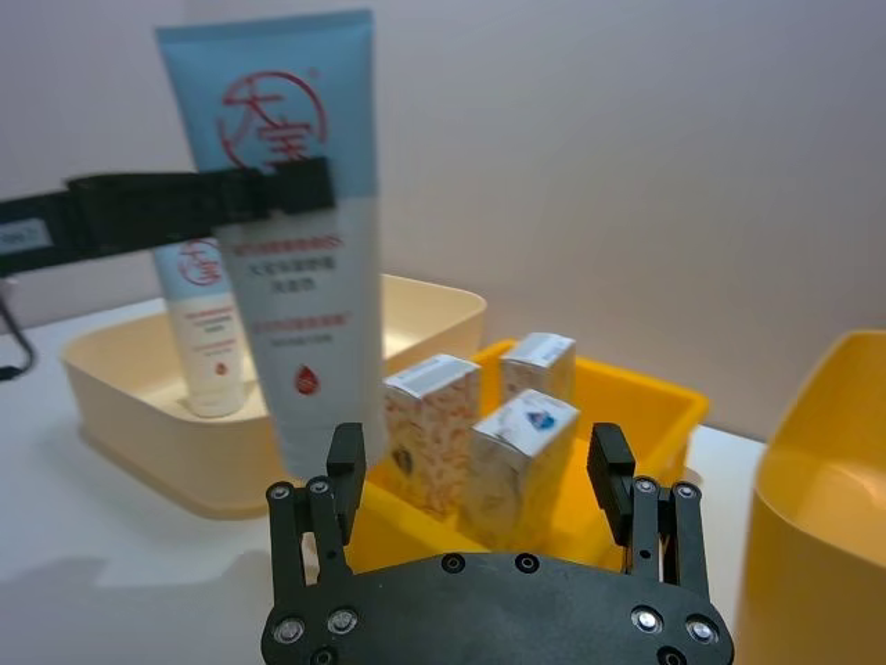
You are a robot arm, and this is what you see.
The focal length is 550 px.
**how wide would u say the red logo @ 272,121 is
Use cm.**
About 3.7 cm.

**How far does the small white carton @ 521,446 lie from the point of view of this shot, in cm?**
Looks like 27.1 cm.

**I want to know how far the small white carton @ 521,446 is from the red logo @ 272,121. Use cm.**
roughly 18.3 cm

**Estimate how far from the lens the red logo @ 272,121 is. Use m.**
Maybe 0.190 m.

